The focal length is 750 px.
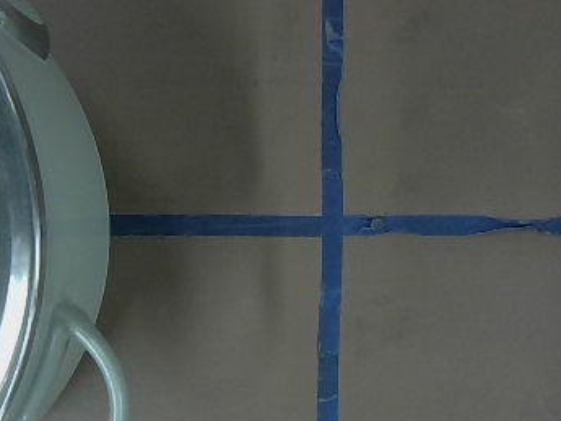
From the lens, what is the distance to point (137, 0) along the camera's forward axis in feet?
1.15

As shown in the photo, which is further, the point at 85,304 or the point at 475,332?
the point at 475,332

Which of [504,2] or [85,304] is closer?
[85,304]

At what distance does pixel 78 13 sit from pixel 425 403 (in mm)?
246

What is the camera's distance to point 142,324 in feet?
1.15

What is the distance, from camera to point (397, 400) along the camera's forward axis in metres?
0.36

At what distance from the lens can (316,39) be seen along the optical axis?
358mm

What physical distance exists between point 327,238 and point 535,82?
122mm

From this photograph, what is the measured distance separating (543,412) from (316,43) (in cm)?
20.7

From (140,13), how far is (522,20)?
7.02 inches

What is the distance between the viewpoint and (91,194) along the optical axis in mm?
291

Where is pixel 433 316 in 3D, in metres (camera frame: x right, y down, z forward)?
(0.073, 0.051, 0.362)

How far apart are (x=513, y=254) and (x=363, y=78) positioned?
0.11 metres

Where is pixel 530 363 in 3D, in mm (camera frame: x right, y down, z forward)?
(120, 74, 365)

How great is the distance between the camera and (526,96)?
14.37 inches

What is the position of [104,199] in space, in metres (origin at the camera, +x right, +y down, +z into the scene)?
(-0.074, -0.005, 0.315)

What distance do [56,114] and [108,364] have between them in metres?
0.09

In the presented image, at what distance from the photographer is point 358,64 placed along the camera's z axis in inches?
14.14

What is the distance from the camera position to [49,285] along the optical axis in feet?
0.76

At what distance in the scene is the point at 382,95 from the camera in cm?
36.0
